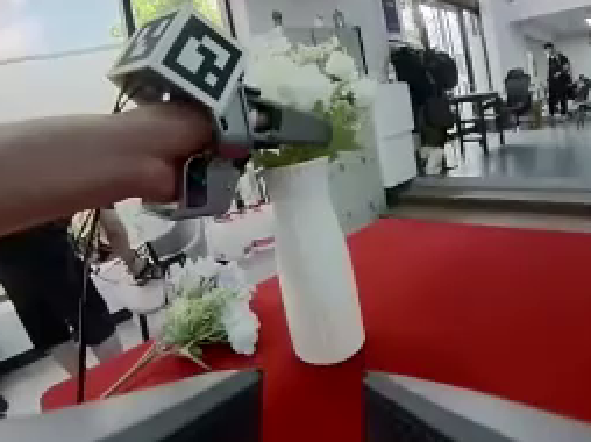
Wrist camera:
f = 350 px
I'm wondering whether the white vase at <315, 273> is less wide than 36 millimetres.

No

